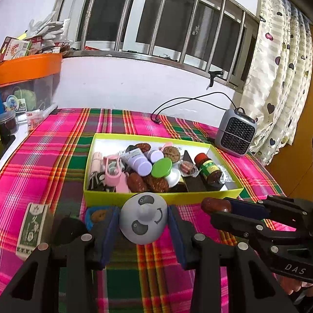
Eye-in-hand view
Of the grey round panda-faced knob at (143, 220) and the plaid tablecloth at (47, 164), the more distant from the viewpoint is the plaid tablecloth.
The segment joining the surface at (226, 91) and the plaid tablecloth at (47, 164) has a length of 0.819 metres.
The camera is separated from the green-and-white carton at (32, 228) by 0.104 metres.
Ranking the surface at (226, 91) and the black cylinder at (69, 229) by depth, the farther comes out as the surface at (226, 91).
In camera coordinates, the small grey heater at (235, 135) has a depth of 0.400 metres.
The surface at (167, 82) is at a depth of 0.599 metres.
